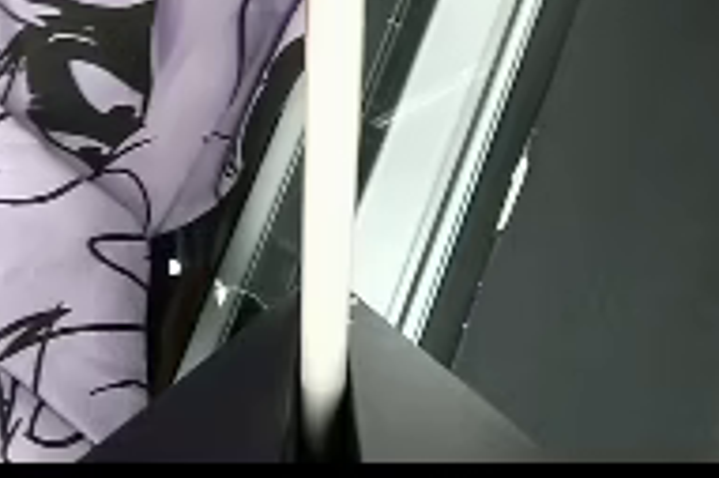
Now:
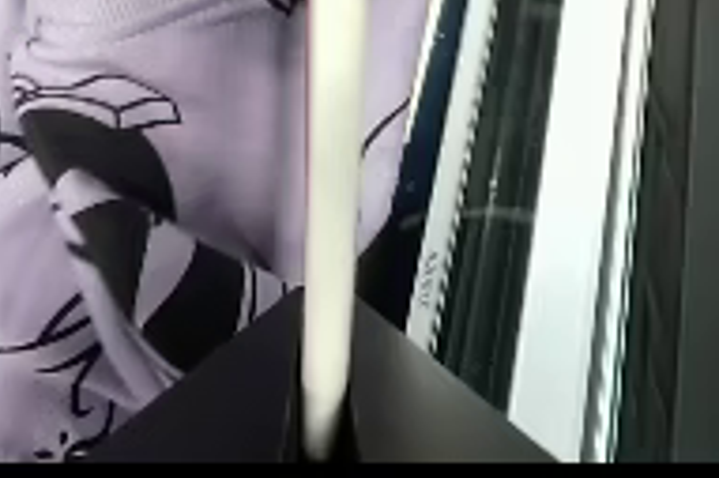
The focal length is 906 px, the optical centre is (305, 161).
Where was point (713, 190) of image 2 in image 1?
out of view
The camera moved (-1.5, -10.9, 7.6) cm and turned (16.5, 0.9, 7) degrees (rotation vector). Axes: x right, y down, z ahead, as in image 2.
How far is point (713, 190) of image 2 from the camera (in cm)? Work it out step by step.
In image 1: out of view, so can't triangulate
Depth by eye ~ 35.7 cm
